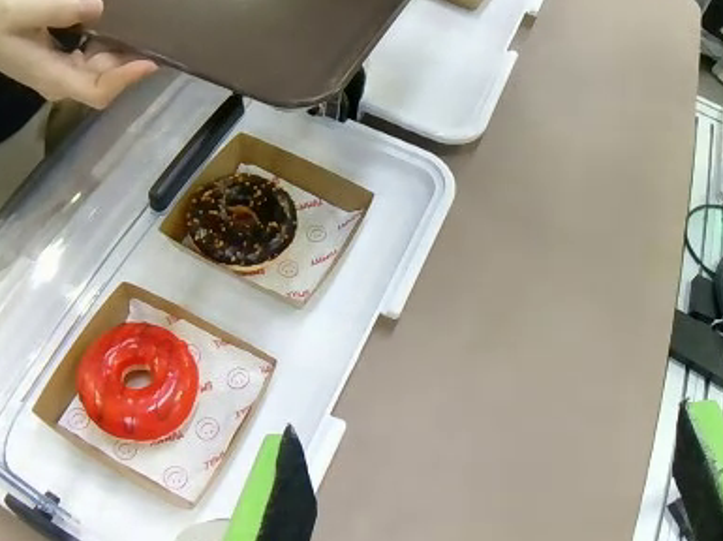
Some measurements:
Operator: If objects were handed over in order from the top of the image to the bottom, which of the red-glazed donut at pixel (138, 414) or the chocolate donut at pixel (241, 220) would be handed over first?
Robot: The chocolate donut
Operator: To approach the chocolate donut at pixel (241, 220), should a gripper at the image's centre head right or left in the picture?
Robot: Left
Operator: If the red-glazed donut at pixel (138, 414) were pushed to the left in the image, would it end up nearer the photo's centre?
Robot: No
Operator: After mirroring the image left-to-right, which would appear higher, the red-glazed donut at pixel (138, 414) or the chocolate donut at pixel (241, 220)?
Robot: The chocolate donut
